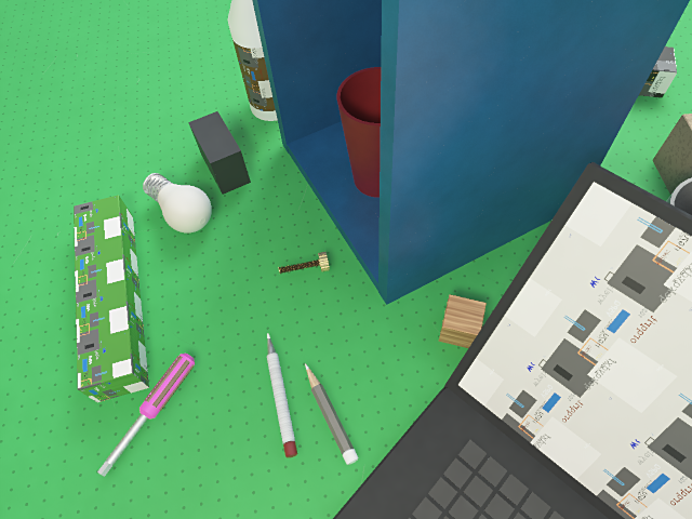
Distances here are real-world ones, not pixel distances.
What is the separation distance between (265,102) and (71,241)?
0.259 meters

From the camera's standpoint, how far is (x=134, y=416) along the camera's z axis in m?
0.459

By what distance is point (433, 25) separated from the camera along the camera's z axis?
0.261m

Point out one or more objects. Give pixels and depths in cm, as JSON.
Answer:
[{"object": "bulb", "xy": [178, 203], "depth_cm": 51.9}, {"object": "block", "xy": [220, 151], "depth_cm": 54.6}, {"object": "pencil", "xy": [332, 418], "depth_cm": 44.0}, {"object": "pen", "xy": [281, 401], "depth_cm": 44.9}]

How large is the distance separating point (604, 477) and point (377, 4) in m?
0.450

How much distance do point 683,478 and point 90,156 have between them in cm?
64.4

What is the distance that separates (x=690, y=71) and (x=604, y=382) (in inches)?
19.04

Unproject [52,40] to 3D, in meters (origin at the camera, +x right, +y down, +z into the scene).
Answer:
(-0.407, -0.304, 0.738)

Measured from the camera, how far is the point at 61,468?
43.9 centimetres

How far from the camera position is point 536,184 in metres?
0.460

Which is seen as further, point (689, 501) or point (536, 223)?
point (536, 223)

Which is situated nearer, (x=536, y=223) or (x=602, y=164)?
(x=536, y=223)

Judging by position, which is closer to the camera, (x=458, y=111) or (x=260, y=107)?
(x=458, y=111)

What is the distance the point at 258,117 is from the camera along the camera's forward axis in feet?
2.092

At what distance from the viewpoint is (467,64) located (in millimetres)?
296

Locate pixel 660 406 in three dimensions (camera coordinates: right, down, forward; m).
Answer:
(0.206, 0.096, 0.349)

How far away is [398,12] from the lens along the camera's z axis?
24.5cm

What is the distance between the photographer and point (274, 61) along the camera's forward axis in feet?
1.648
